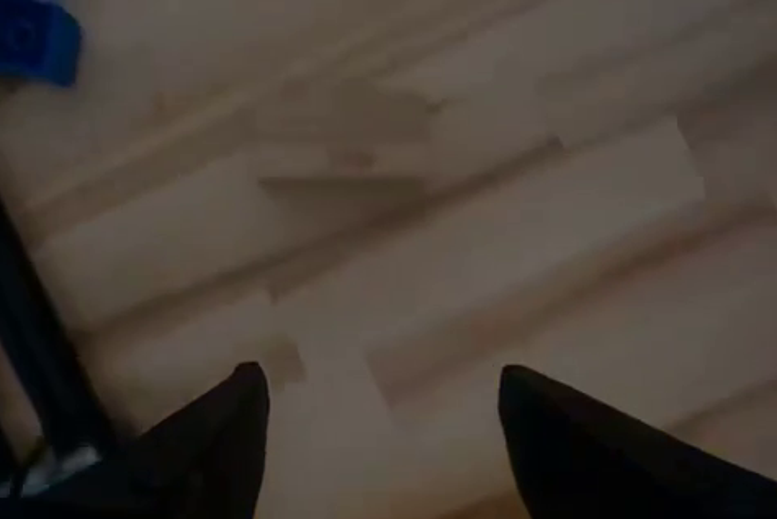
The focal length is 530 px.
Input: Does the end effector need a leftward or rightward shift to align with the small blue block at pixel (30, 31)?
Output: left
Input: on the wrist cam picture how far up or down is the small blue block at pixel (30, 31) from where the fingers aim
I need it in millimeters. Count down as positive.
Output: -87
Input: how far forward along the gripper's pointing direction is the small blue block at pixel (30, 31) relative to the finger tips
I need it in millimeters.
Output: 160
